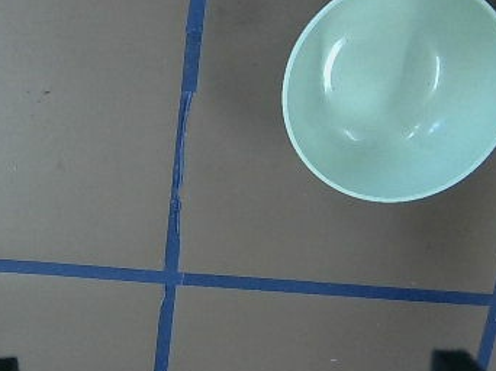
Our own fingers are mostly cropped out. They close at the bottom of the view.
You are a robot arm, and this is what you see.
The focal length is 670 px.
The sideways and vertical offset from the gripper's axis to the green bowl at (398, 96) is 5 inches to the right and 2 inches up.
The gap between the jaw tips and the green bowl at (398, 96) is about 13 inches.
